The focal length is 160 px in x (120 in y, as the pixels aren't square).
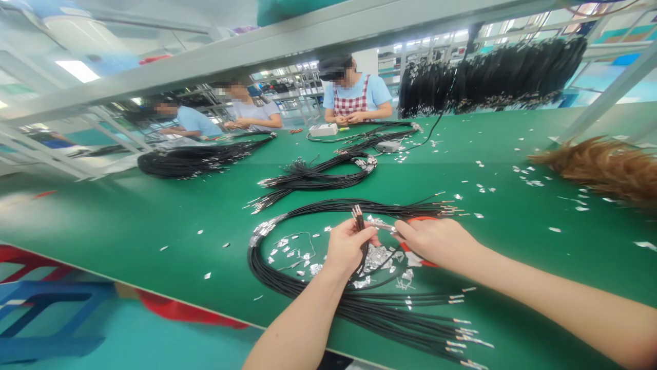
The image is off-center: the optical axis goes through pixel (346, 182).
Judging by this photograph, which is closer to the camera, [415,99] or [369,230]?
[369,230]

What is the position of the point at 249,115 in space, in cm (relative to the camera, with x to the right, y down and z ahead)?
(-79.2, -73.1, 131.5)

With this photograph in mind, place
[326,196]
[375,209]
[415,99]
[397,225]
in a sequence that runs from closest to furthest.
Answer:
[397,225] < [375,209] < [326,196] < [415,99]

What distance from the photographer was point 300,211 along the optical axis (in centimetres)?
43.9

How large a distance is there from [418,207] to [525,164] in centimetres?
41.8

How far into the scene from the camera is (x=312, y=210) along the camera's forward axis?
17.27 inches

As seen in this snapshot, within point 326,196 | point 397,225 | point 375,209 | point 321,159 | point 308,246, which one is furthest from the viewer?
point 321,159

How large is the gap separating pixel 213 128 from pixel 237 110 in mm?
667

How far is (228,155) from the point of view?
2.775ft

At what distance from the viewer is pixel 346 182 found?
526 millimetres

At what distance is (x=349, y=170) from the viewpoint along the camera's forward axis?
1.932 ft

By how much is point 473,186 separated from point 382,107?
36.48 inches

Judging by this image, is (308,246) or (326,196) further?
(326,196)

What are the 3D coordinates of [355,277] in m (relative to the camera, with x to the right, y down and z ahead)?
(0.016, 0.234, 0.299)

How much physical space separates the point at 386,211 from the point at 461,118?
34.64 inches

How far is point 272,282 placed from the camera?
12.07 inches

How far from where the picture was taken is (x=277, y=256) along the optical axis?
0.361m

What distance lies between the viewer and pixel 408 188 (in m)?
0.483

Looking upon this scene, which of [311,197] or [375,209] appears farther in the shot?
[311,197]

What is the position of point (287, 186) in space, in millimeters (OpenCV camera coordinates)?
(-210, 17, 570)

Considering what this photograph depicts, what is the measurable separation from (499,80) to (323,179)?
5.160 ft

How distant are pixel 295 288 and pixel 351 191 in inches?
12.78

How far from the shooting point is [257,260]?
0.344 meters
